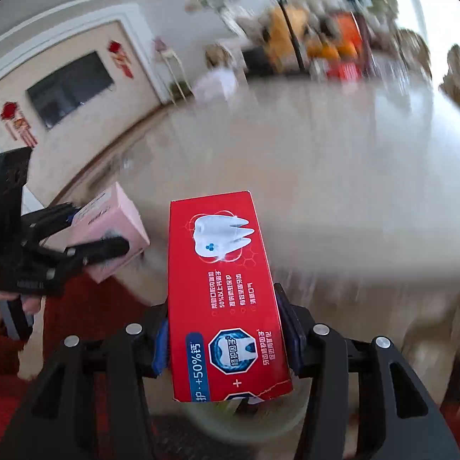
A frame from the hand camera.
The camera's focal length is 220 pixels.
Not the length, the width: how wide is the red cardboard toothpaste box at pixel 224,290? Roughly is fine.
43 millimeters
